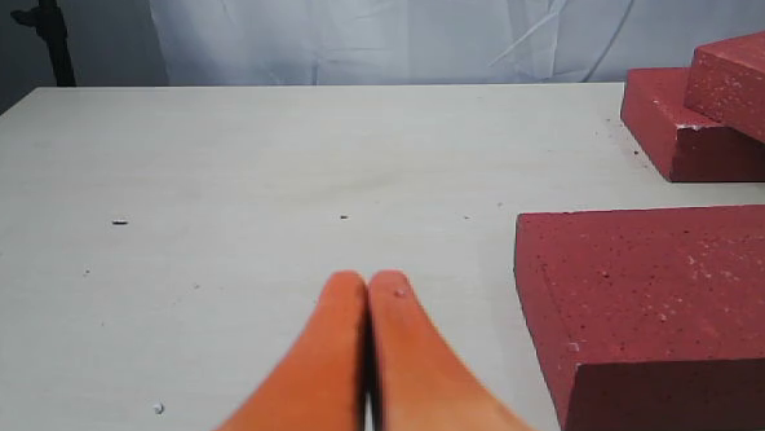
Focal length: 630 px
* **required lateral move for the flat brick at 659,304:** right
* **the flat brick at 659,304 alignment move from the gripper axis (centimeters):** right 14, then down 11
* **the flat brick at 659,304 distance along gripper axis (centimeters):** 17
